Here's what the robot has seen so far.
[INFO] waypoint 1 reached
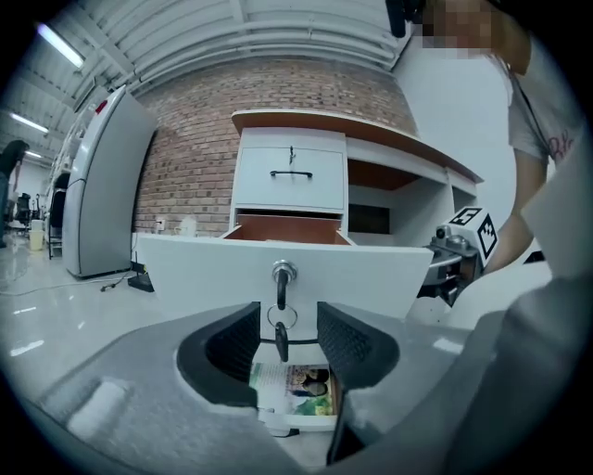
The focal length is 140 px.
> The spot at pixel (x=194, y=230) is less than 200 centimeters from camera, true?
yes
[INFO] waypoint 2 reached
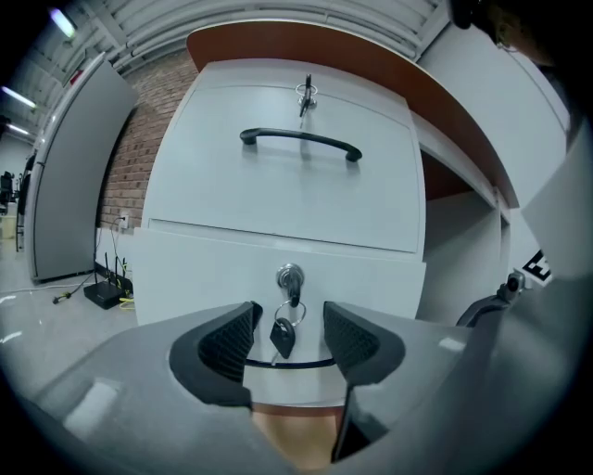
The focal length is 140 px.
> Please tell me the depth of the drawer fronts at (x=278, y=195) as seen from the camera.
around 12.0 centimeters
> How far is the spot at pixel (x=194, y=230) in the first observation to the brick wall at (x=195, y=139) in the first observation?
around 79.2 centimeters
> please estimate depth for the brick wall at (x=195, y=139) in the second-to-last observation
around 92.7 centimeters
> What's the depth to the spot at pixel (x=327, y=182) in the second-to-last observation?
around 37.7 centimeters
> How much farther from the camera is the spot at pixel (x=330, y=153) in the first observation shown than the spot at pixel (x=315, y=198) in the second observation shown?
25.6 centimeters
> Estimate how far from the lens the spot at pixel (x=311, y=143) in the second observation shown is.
around 12.3 centimeters
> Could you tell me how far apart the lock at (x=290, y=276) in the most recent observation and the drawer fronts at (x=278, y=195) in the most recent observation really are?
around 7.1 centimeters
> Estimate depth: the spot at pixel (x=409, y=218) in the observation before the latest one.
around 66.7 centimeters
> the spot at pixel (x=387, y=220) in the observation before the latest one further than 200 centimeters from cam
no
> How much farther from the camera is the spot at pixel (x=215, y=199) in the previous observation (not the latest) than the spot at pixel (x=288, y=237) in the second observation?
79.7 centimeters
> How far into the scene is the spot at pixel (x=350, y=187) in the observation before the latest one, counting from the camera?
around 80.0 centimeters
